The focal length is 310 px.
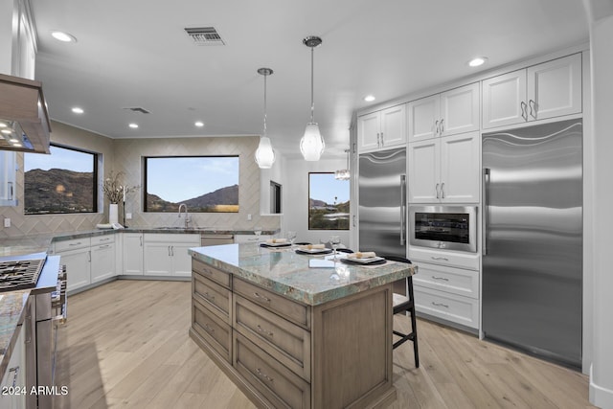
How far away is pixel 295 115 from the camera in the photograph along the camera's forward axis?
4.53 meters

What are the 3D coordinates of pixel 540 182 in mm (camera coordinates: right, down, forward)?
(1990, -187, 2629)

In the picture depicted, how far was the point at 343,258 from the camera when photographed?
2221 mm

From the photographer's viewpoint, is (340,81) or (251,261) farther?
(340,81)

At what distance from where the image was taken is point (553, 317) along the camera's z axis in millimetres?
2568

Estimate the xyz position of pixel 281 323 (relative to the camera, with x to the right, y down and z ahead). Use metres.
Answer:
(-0.14, 0.67, 1.75)

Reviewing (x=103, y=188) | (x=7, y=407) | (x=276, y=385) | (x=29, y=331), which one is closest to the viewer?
(x=7, y=407)

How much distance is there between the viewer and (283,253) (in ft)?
8.55

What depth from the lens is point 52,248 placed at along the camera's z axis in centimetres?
379

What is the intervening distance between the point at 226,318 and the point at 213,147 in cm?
413

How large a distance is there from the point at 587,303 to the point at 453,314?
3.67 feet

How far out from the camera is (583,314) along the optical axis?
2.42m

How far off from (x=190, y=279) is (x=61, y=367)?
279 centimetres

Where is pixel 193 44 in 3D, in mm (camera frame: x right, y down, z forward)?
(-918, -1305, 2523)

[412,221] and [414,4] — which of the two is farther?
[412,221]

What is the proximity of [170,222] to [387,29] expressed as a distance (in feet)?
16.4

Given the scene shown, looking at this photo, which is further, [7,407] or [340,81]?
[340,81]

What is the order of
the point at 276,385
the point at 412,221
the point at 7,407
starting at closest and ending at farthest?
the point at 7,407, the point at 276,385, the point at 412,221

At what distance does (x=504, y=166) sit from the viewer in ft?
9.37

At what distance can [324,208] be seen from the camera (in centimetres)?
872

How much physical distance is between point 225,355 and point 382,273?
1419 mm

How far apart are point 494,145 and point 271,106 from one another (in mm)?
2649

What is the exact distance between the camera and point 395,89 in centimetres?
347
